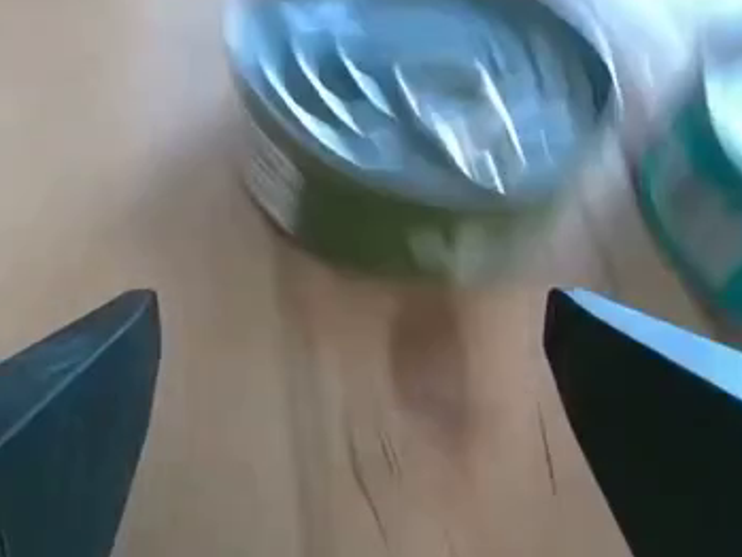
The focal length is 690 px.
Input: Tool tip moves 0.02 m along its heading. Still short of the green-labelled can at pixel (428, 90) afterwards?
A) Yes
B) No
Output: A)
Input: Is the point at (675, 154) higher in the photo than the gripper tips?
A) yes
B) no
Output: A)
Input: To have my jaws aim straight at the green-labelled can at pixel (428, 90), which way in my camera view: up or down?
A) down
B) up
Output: B)
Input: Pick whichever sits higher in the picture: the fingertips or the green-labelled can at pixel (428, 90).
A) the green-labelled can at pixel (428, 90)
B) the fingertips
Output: A)
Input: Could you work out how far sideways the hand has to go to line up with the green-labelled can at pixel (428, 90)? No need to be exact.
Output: Right by 0.02 m.
